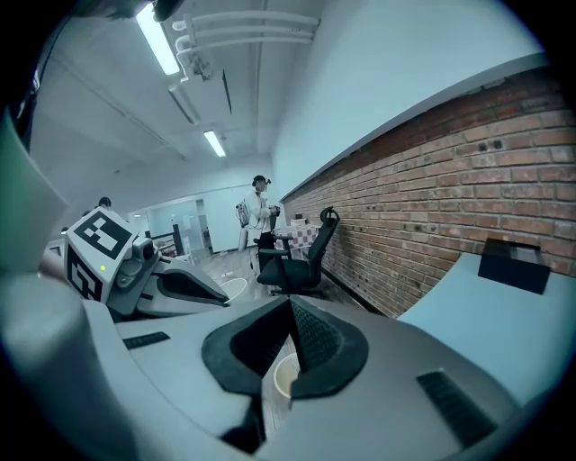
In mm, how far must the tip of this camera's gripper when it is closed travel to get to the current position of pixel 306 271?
1274

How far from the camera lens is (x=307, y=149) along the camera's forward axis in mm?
1508

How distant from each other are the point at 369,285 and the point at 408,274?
1.453ft

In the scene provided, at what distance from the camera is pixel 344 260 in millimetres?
1426

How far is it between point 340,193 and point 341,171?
21.3 cm

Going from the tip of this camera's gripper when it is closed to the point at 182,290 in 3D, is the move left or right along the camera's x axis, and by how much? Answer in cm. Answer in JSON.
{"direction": "left", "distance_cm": 13.7}

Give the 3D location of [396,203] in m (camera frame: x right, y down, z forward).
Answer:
(0.664, -0.157, 0.713)

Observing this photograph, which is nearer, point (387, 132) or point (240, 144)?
point (387, 132)

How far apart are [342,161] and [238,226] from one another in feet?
12.366

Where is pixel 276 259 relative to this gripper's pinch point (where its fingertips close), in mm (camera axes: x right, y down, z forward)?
(-100, 196, 973)

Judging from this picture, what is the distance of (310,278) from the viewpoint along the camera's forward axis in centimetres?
117.6

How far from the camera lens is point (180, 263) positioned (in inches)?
6.22

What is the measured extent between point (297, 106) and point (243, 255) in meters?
3.555

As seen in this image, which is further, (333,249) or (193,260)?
(193,260)

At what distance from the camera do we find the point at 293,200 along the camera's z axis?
9.996ft

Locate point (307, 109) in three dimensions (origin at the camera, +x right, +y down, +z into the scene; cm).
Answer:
(19.6, -134.9, 123.0)

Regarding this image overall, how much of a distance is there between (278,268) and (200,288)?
98.0cm

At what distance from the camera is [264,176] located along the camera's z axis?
416.1 cm

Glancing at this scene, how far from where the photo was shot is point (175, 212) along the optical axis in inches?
153.63

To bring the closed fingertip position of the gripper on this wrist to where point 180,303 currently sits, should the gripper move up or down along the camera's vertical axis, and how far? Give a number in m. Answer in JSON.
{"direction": "down", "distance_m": 0.027}

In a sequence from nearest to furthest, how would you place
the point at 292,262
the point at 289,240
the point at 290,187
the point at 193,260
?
the point at 292,262, the point at 289,240, the point at 290,187, the point at 193,260

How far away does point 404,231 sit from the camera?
2.242ft

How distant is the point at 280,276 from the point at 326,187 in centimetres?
112.2

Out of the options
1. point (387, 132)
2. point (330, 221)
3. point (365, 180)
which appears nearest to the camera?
point (387, 132)

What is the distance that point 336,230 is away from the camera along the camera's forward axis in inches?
59.24

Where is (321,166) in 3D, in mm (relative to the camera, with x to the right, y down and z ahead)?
(321, -637, 1281)
